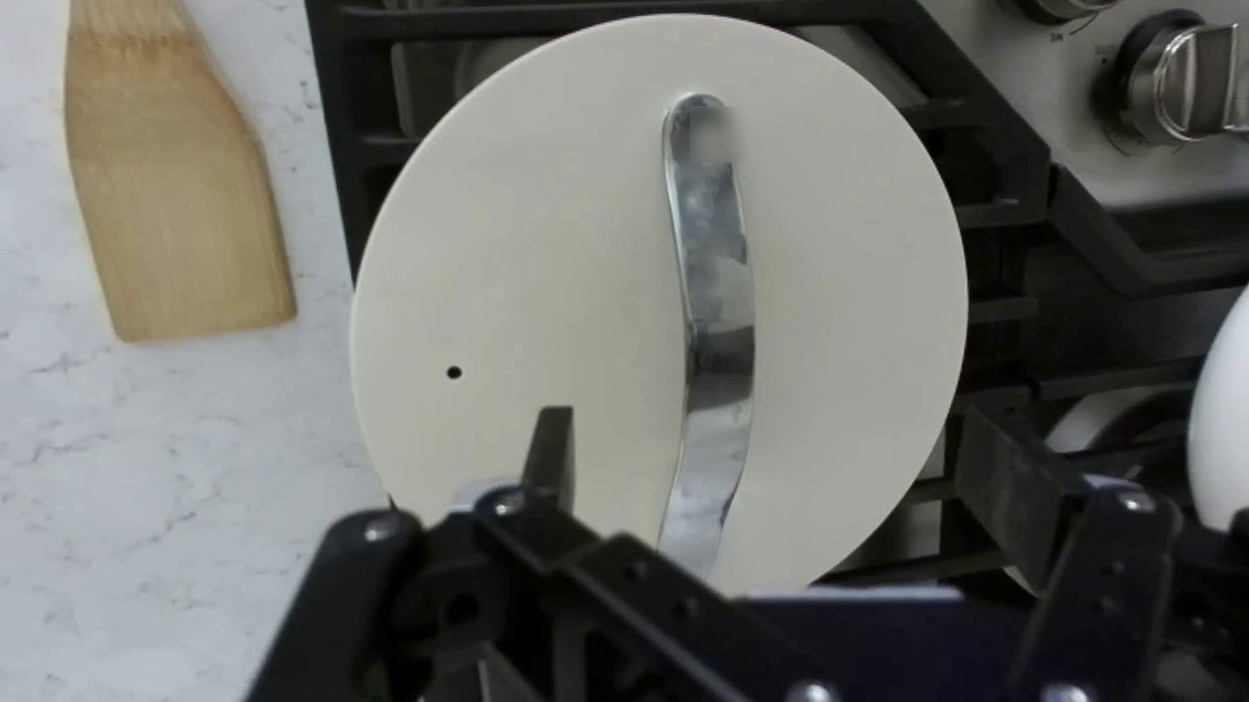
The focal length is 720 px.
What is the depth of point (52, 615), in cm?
27.6
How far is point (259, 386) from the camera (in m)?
0.269
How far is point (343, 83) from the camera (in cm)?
20.2
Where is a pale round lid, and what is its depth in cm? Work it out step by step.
Location: (547, 244)
Endpoints: (376, 220), (961, 361)
Span in the image = √((961 − 376)² + (361 − 220)²) = 602 px
Actual span ≈ 18.8 cm
Distance from the camera = focal length × actual span / span in the image = 720 × 18.8 / 602 = 22.5 cm
